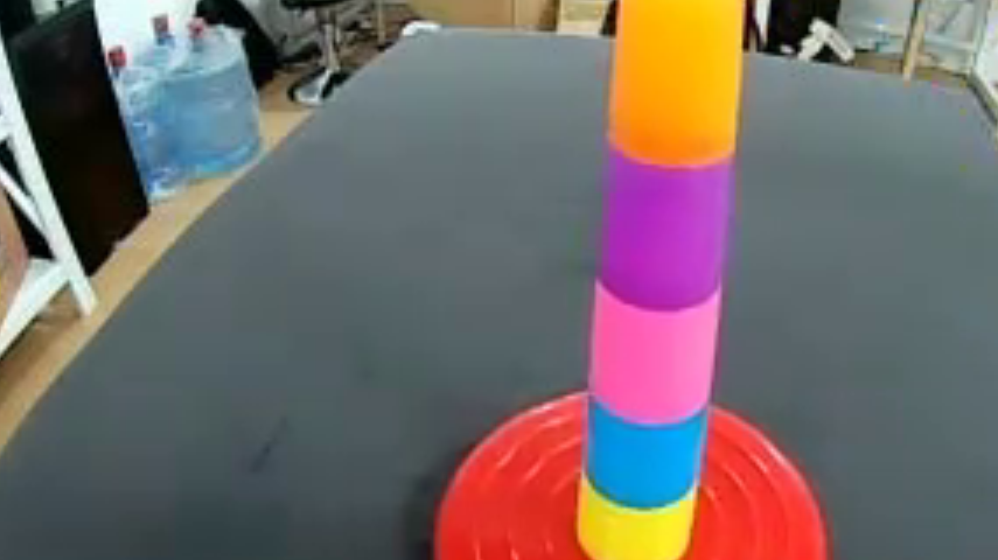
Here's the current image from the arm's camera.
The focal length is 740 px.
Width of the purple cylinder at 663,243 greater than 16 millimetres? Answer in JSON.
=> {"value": true}
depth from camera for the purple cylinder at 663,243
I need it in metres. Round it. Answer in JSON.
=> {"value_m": 0.19}
